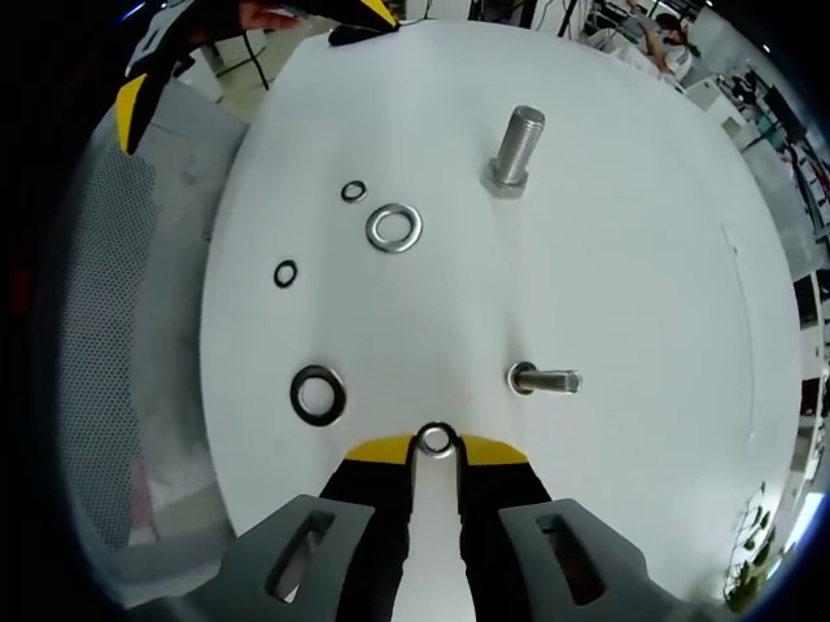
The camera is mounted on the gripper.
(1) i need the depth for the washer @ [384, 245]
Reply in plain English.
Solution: 16.4 centimeters from the camera.
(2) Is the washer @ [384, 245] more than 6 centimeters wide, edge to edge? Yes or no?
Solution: no
